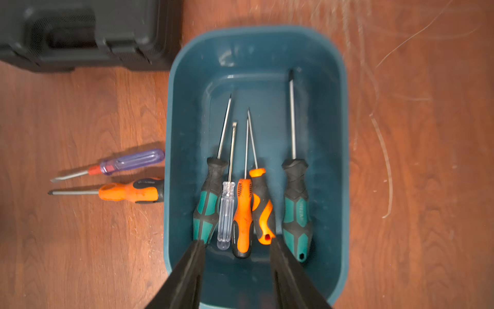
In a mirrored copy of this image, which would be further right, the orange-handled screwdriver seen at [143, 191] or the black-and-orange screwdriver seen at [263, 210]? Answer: the orange-handled screwdriver
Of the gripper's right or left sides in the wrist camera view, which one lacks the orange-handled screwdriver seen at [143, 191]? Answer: right
